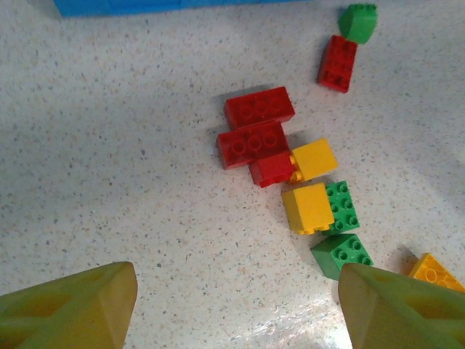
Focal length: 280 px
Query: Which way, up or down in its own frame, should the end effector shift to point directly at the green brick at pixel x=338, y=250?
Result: Down
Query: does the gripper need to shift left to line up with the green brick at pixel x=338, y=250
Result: Nope
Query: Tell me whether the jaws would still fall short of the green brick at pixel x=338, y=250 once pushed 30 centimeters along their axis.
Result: Nope
